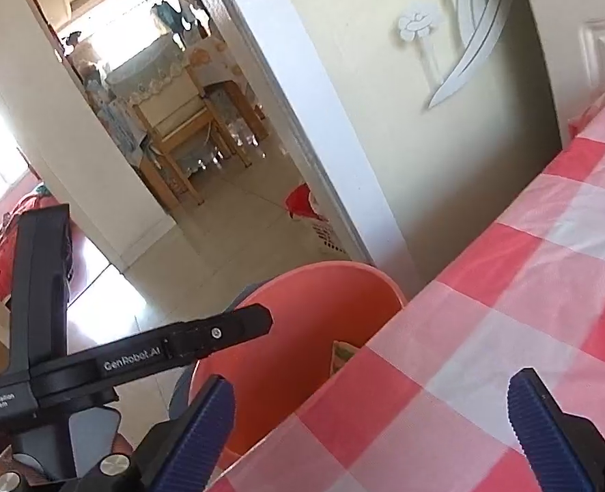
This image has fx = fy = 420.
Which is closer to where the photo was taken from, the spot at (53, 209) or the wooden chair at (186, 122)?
spot at (53, 209)
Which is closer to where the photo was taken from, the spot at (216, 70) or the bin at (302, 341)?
bin at (302, 341)
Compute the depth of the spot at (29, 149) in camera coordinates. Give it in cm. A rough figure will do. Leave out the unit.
183
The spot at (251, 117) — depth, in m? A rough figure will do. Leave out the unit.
2.63
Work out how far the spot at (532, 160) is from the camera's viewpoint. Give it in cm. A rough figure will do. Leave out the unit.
62
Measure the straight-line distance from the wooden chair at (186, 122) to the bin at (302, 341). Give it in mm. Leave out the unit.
1989
